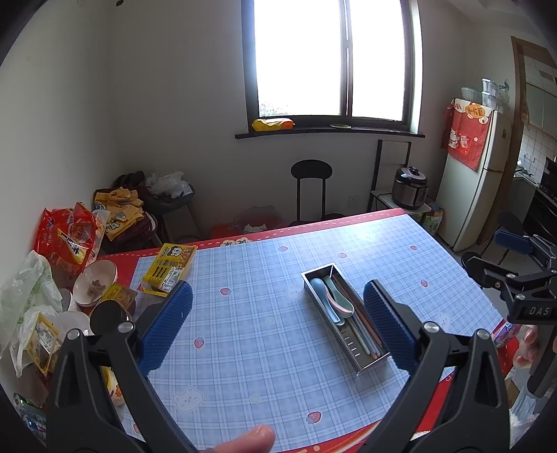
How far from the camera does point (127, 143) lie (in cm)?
101.9

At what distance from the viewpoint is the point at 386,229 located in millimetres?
718

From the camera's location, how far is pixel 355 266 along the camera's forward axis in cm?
58.7

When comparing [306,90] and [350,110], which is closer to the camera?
[306,90]

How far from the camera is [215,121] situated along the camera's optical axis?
3.690ft

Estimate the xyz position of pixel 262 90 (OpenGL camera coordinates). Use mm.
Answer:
(-103, 857, -1187)

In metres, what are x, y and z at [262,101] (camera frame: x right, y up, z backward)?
(-0.104, 0.793, -1.231)

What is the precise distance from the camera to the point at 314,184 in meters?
1.461

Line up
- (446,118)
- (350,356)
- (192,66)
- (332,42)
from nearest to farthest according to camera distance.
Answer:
(350,356) → (192,66) → (332,42) → (446,118)

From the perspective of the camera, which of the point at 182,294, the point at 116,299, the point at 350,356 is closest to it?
the point at 182,294

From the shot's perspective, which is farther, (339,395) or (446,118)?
(446,118)

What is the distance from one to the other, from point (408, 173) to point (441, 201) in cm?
75.1

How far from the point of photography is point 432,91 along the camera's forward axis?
48.85 inches

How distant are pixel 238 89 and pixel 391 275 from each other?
1.200 metres

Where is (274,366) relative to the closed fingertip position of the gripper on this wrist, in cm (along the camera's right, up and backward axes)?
(-0.8, -25.4, -23.4)

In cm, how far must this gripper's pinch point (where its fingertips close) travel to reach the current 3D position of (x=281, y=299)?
40.8

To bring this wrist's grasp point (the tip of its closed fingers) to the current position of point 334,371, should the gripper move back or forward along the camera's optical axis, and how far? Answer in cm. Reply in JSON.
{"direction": "forward", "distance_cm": 21.6}

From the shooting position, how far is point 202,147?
1185mm

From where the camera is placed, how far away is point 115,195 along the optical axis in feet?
2.693

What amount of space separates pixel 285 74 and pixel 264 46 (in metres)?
0.244

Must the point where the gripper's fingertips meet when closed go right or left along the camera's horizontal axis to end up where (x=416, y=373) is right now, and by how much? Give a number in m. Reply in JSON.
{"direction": "right", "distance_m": 0.044}

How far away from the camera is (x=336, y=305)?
45.7cm

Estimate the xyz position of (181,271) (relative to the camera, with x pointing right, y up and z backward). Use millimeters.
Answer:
(-262, -131, -531)

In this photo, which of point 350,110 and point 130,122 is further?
point 350,110

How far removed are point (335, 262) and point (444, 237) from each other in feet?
6.035

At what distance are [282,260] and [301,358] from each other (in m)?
0.300

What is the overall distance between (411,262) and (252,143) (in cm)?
108.1
